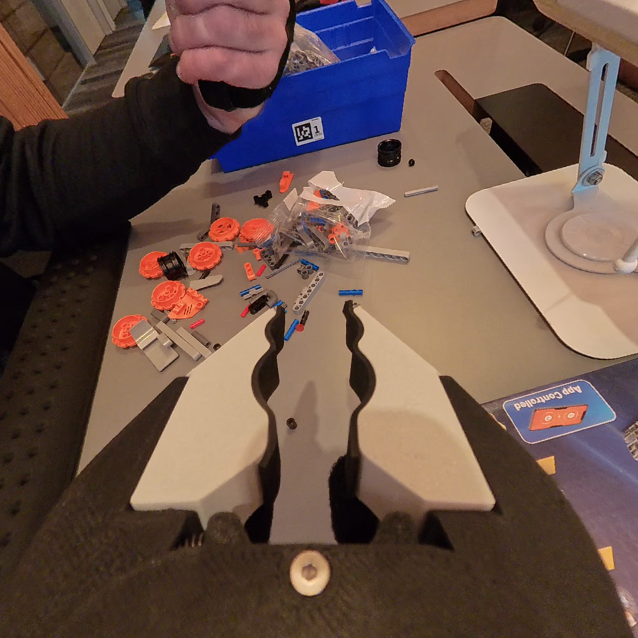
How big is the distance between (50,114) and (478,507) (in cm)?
95.0

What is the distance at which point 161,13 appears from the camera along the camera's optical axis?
3.379ft

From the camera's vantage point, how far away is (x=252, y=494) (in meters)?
0.068

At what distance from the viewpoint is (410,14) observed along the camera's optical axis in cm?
66.1

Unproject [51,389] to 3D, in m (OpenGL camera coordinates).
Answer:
(-0.254, -0.068, -0.311)

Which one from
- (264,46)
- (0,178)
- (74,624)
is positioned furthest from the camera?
(0,178)

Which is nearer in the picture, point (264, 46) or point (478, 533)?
point (478, 533)

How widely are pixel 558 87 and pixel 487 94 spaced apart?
9.1cm

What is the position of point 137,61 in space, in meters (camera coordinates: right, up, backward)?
(-0.409, 0.572, -0.792)

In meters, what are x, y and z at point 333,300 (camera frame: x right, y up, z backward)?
(0.014, 0.017, -0.346)

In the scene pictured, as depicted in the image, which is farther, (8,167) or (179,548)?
(8,167)

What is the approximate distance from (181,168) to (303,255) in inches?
6.23

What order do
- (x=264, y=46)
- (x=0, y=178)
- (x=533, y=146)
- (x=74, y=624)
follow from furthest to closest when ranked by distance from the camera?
1. (x=533, y=146)
2. (x=0, y=178)
3. (x=264, y=46)
4. (x=74, y=624)

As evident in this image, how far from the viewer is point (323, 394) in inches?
11.25

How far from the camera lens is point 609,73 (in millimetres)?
280

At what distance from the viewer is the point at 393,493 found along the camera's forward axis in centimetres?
6.5

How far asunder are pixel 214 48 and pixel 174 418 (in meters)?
0.267

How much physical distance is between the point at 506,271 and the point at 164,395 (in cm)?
33.5

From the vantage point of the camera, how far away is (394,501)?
6.6cm

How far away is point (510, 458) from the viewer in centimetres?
7.0

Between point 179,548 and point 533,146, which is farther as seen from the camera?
point 533,146

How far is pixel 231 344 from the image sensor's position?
0.106 metres

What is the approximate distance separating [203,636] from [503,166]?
501 millimetres
